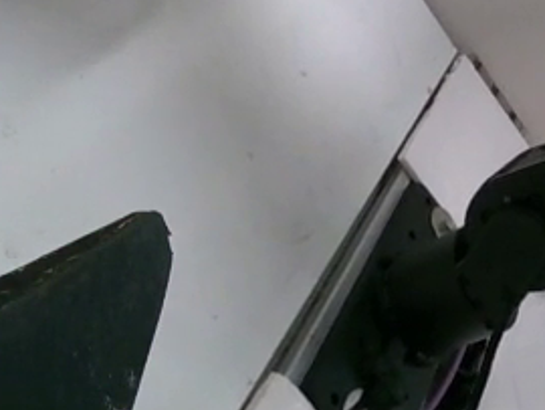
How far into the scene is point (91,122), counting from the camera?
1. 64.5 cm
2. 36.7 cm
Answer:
2
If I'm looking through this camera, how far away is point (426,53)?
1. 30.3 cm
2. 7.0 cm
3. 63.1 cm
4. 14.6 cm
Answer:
3
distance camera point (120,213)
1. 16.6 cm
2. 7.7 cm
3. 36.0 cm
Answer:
3
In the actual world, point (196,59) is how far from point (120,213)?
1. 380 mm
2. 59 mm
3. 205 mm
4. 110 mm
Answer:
4
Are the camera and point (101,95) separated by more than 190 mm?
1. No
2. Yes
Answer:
2
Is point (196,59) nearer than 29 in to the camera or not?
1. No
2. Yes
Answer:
2
